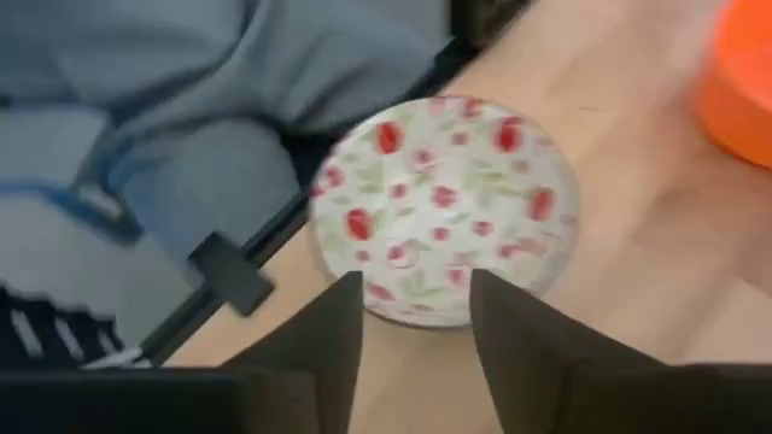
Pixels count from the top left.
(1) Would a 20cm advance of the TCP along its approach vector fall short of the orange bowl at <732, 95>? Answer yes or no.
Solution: No
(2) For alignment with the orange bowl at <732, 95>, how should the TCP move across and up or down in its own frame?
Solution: Go 16.9cm right and 4.5cm up.
